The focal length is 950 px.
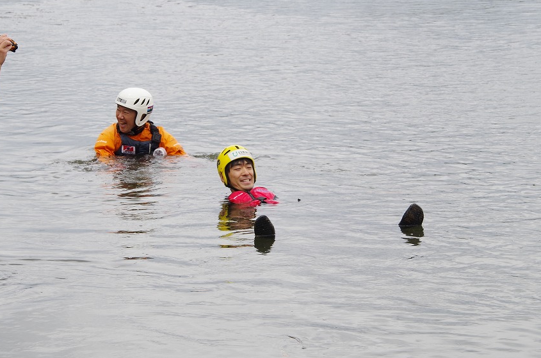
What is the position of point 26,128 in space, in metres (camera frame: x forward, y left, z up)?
(15.98, 4.13, 0.86)

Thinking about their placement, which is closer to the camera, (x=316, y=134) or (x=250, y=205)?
(x=250, y=205)

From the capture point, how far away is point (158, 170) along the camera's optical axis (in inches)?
508

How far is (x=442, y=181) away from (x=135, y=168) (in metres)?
4.13

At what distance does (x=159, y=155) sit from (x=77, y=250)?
4.65m

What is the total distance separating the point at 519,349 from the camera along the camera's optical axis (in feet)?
21.5

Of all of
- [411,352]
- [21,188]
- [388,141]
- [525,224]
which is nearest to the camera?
[411,352]

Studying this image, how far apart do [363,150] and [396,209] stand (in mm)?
3346

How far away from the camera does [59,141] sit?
15040 mm

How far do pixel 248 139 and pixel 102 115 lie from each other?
344 centimetres

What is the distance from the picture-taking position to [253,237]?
9590mm

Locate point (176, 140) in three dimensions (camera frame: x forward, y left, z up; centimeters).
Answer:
(1441, 143, 58)

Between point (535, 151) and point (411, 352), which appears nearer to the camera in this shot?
point (411, 352)

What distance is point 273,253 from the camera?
29.4 feet

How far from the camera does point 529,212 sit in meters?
10.6

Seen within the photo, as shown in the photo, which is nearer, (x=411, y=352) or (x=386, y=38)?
(x=411, y=352)

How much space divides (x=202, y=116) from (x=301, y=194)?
5877mm

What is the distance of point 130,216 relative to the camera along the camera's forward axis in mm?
10418

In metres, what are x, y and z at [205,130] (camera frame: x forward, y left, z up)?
(15.98, 1.10, 0.82)

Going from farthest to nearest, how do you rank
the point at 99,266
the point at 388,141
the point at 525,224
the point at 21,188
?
the point at 388,141 → the point at 21,188 → the point at 525,224 → the point at 99,266

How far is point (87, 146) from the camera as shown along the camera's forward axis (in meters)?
14.7

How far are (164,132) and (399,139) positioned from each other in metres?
3.65

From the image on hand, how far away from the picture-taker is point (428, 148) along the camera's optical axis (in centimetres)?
1396
